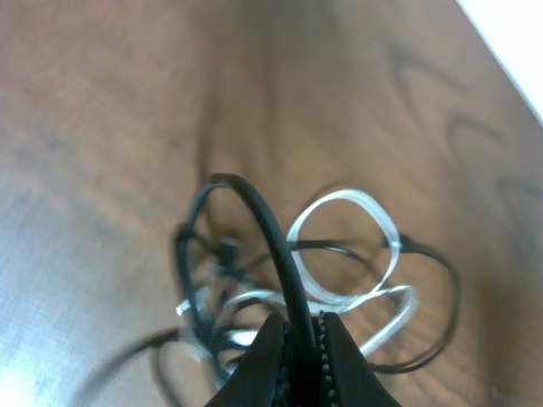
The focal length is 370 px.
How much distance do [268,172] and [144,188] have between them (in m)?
0.087

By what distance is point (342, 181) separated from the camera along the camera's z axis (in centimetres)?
30.5

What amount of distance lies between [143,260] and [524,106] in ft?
1.417

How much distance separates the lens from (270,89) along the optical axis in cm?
27.3

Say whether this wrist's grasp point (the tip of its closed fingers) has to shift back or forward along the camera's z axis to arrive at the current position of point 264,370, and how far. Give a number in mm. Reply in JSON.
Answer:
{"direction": "back", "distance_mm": 31}

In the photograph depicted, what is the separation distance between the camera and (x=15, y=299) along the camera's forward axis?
22.2cm

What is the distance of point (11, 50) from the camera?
0.696 ft

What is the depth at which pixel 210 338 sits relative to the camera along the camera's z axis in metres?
0.271

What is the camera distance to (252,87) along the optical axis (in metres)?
0.267

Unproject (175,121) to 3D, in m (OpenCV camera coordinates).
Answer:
(-0.062, -0.054, 0.249)

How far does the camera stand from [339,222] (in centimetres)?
30.8

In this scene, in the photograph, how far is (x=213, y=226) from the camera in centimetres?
26.5

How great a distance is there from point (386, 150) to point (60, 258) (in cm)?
25.9

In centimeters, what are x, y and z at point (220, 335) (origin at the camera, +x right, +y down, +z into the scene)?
(-3.7, 9.7, 27.3)

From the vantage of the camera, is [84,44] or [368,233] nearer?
[84,44]

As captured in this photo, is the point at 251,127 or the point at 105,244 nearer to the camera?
the point at 105,244

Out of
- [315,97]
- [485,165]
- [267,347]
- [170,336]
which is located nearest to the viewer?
[267,347]

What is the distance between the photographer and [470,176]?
0.370 meters

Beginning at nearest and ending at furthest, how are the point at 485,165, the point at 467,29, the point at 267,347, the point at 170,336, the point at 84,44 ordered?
the point at 267,347
the point at 84,44
the point at 170,336
the point at 467,29
the point at 485,165

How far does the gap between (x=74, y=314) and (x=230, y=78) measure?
7.17 inches

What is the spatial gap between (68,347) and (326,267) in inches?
7.38

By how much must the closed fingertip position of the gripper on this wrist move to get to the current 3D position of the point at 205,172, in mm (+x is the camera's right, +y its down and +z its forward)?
(-53, -55, 164)

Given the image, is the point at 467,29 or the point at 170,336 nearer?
the point at 170,336

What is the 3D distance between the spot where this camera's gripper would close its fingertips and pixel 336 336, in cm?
2.0

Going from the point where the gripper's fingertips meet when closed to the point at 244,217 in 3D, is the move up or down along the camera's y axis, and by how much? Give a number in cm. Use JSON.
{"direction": "up", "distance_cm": 2.4}

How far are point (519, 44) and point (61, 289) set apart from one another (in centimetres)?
45.0

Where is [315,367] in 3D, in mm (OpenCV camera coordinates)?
(9, 35, 77)
